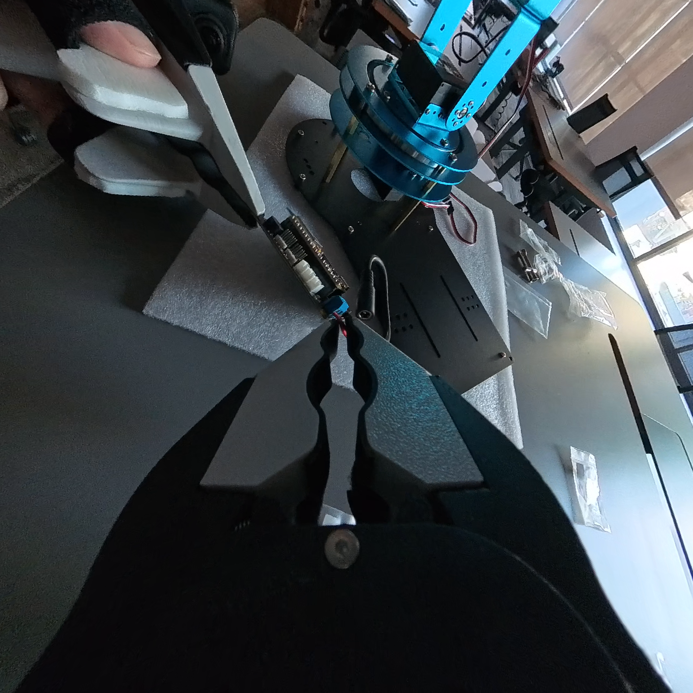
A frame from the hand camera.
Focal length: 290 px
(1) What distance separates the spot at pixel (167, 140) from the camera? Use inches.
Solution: 6.1 in
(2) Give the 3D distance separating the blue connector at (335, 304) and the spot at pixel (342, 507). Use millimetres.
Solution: 110 mm
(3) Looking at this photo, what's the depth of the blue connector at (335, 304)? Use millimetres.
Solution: 155 mm
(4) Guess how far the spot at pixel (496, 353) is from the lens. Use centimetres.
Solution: 26.2 cm
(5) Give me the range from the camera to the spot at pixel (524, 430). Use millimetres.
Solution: 252 mm
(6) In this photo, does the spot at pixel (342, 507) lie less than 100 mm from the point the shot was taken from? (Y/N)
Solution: N
